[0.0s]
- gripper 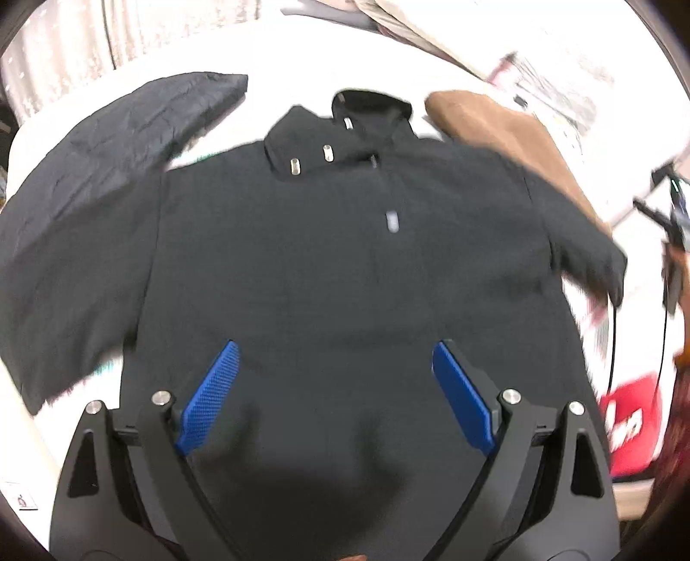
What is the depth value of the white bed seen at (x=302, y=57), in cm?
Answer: Around 54.4cm.
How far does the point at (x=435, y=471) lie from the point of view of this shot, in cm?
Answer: Around 18.2cm.
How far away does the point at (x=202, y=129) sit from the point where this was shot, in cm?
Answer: Around 34.4cm.
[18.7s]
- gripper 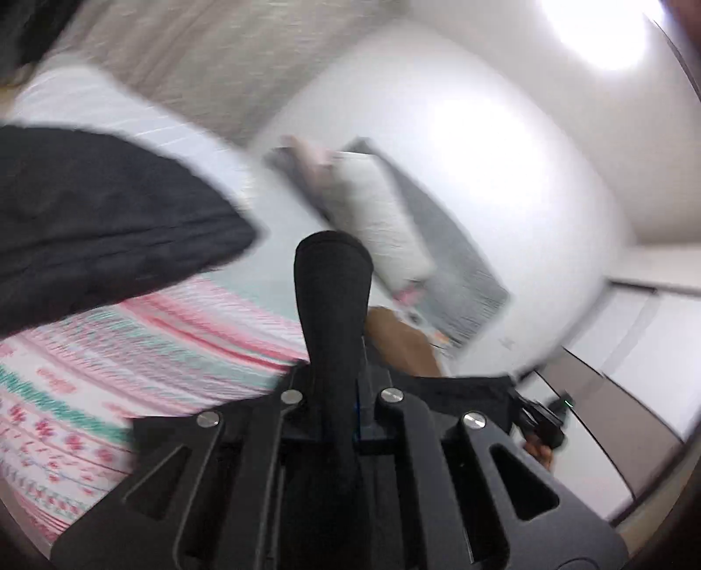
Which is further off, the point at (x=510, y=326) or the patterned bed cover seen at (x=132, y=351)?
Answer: The point at (x=510, y=326).
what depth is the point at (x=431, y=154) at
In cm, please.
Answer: Around 207.4cm.
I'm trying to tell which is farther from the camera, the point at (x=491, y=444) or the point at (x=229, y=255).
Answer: The point at (x=229, y=255).
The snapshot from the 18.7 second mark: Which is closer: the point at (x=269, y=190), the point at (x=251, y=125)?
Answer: The point at (x=269, y=190).
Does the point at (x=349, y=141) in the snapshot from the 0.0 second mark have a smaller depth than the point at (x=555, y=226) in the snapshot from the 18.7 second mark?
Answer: Yes.
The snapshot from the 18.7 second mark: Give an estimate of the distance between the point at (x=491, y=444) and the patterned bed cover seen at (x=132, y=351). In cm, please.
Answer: Around 29.8cm.
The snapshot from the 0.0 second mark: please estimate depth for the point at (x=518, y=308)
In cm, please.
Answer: Around 27.5cm.
